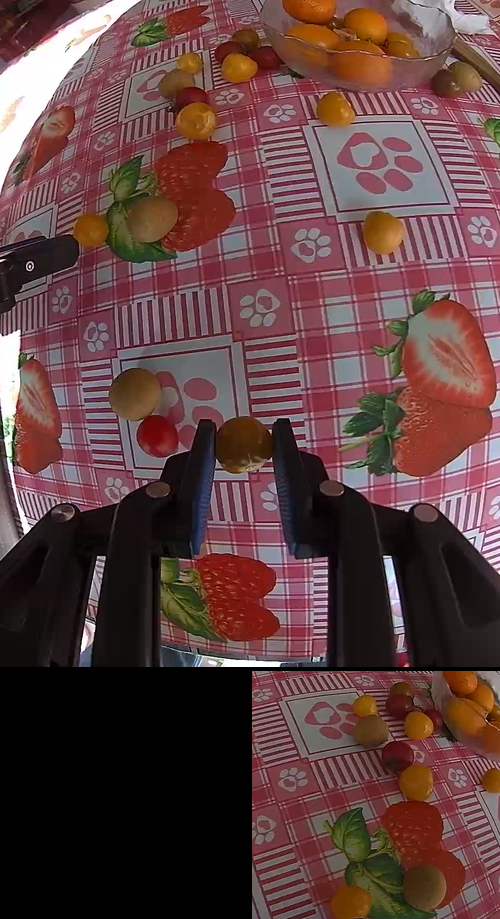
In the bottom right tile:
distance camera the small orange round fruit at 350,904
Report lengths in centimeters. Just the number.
12.4
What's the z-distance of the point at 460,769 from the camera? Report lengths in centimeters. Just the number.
21.6
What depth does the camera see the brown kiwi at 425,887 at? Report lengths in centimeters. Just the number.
13.6
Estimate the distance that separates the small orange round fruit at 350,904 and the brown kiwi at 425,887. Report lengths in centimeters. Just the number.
4.3
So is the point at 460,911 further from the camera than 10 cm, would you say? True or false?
true
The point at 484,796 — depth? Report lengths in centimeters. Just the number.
21.2
